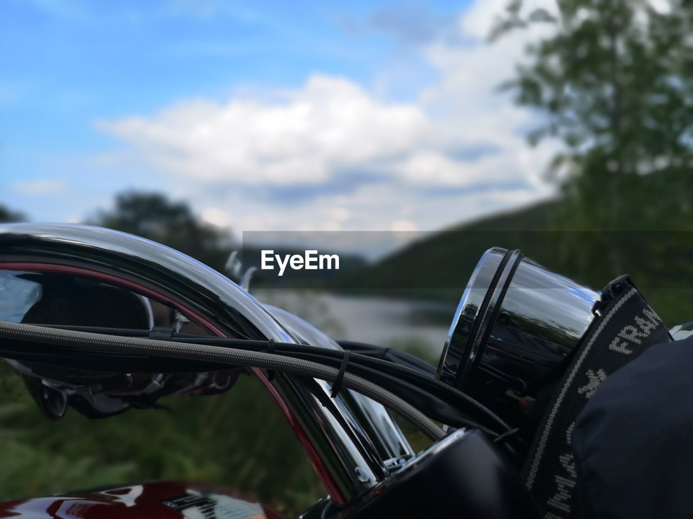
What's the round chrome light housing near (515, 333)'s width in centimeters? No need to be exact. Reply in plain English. Around 11cm across.
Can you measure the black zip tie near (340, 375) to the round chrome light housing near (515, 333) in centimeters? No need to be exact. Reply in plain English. It's about 14cm.
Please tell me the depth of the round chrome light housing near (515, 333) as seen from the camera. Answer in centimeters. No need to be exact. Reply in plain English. 81cm or so.
